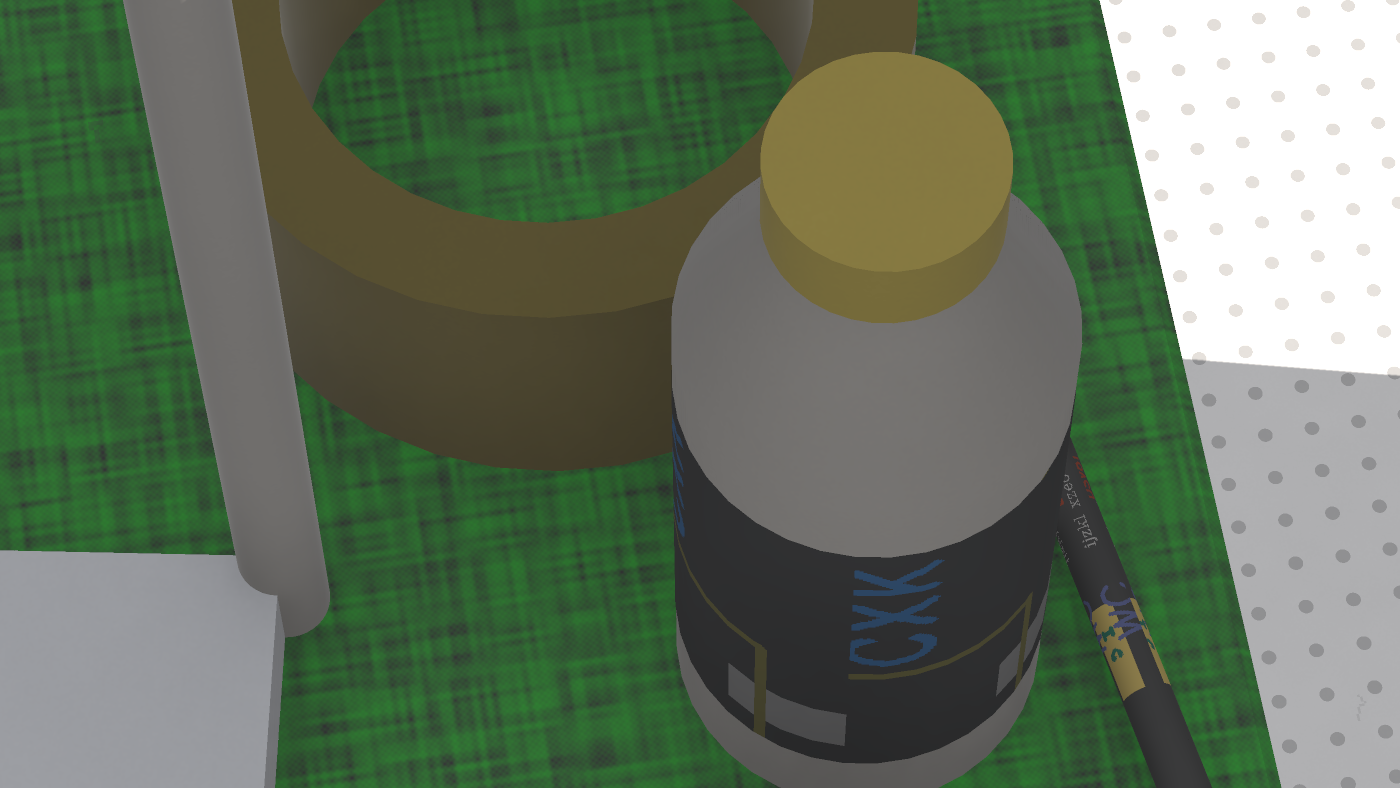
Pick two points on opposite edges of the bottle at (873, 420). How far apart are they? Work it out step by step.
Real span: about 5.1 cm
Edge pixels: (672, 420), (1071, 420)
Span in the image = 1071 - 672 = 399 px
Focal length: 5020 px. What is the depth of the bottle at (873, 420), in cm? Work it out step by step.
Distance from the camera = focal length * real span / span in the image = 5020 * 5.1 / 399 = 64.2 cm
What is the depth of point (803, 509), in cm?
62.4
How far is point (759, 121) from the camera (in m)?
0.756
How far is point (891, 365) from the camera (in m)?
0.606
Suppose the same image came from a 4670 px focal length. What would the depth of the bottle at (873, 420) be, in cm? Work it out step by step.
Distance from the camera = focal length * real span / span in the image = 4670 * 5.1 / 399 = 59.7 cm
